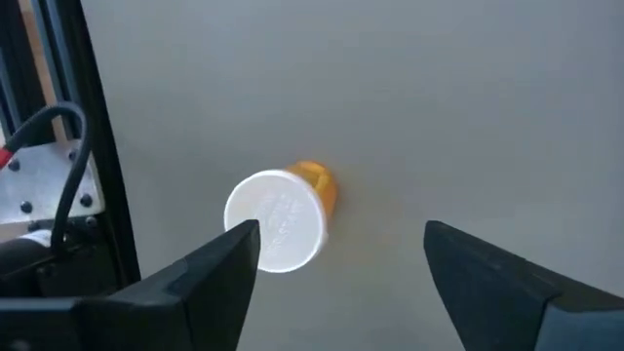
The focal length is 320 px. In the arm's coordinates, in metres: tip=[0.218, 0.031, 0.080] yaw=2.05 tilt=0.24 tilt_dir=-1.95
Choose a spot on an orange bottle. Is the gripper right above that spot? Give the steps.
Orange bottle: at (283, 216)
Spot straight below the gripper: (353, 186)
Gap right in the picture ≈ -0.029 m
Gap up in the picture ≈ -0.003 m
Picture right, in the arm's axes = (cos(yaw), sin(yaw)) = (cos(2.05), sin(2.05)) = (-0.461, 0.887)
Picture up, in the arm's axes = (-sin(yaw), cos(yaw)) = (-0.887, -0.461)
Move = gap right * picture right + gap up * picture up = -0.029 * (-0.461, 0.887) + (-0.003) * (-0.887, -0.461) = (0.016, -0.024) m
Goal = tip + move = (0.218, 0.031) + (0.016, -0.024) = (0.234, 0.007) m
Distance to move = sqrt(0.016^2 + (-0.024)^2) = 0.029 m
Lined up (within 0.02 m)? 0.029 >= 0.02, so no
